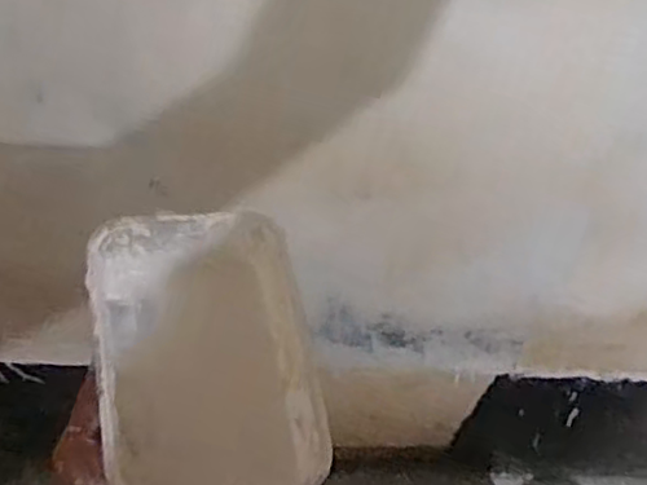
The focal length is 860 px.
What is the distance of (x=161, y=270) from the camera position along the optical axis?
1.671 feet

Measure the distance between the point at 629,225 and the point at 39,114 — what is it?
52.8 centimetres

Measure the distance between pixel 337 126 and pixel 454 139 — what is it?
100 mm

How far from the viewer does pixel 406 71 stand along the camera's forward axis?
24.30 inches

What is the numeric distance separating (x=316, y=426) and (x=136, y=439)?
0.335ft

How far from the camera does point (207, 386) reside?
19.51 inches

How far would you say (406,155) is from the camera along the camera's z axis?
0.707 m

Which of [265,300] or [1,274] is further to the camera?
[1,274]

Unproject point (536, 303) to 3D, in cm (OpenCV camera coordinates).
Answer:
(23.1, 6.6, 95.0)

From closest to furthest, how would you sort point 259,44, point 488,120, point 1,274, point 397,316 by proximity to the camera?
point 259,44 → point 488,120 → point 397,316 → point 1,274

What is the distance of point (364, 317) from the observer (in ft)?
3.172

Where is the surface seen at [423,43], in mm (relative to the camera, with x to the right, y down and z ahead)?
(68, -136, 591)

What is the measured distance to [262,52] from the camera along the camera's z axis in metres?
0.604

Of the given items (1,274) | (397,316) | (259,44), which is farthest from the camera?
(1,274)

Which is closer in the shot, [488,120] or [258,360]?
[258,360]

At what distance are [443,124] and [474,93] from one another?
4.2 centimetres

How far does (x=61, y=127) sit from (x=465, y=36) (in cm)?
31.7

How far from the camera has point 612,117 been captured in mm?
667

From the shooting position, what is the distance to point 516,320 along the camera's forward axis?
992 mm

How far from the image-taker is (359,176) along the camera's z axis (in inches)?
28.66

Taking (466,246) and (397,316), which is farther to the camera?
(397,316)

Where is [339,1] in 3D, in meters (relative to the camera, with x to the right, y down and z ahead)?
(0.010, -0.156, 0.558)

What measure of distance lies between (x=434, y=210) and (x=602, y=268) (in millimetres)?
209
